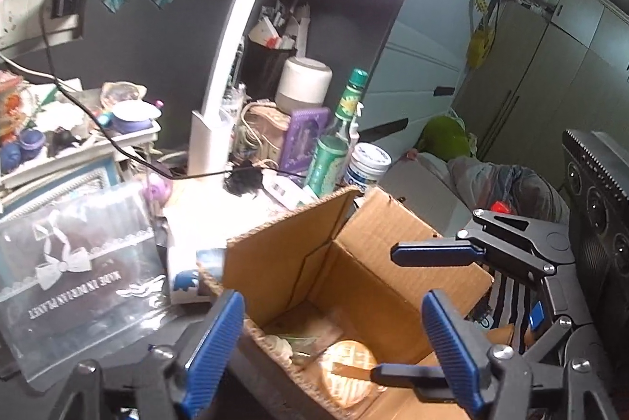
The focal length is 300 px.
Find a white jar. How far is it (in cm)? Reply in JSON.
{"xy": [368, 173], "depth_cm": 53.1}
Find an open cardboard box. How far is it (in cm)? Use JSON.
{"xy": [373, 259], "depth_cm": 28.0}
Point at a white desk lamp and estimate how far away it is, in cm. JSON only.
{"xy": [219, 91], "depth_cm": 34.8}
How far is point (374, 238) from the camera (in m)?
0.282
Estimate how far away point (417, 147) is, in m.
1.413
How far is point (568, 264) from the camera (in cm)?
13.2
